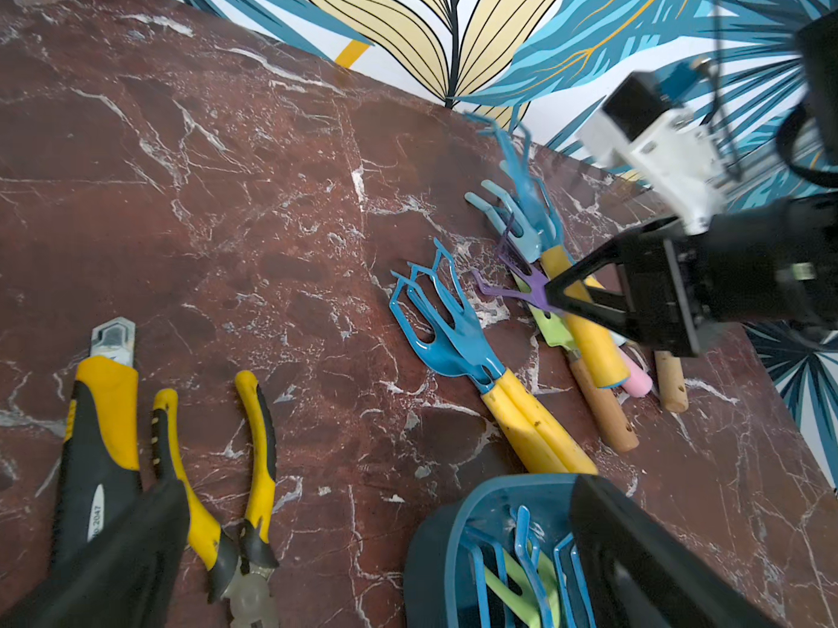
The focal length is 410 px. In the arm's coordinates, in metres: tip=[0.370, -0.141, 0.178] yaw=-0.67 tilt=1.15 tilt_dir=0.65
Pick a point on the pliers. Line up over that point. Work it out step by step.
Pliers: pixel (241, 563)
Spot straight below the gripper: (234, 537)
Gap right in the image: about 0.005 m
Gap up in the image: about -0.010 m
Image right, in the arm's axes = (cos(yaw), sin(yaw)) = (cos(-0.67), sin(-0.67)) = (0.784, -0.621)
Image up, in the arm's axes = (-sin(yaw), cos(yaw)) = (0.621, 0.784)
Move = gap right * image right + gap up * image up = 0.005 * (0.784, -0.621) + (-0.010) * (0.621, 0.784) = (-0.002, -0.011) m
Goal = tip + move = (0.370, -0.141) + (-0.002, -0.011) = (0.368, -0.152) m
Distance to move = sqrt((-0.002)^2 + (-0.011)^2) = 0.011 m
Already lined up (within 0.02 m)? 0.011 < 0.02, so yes
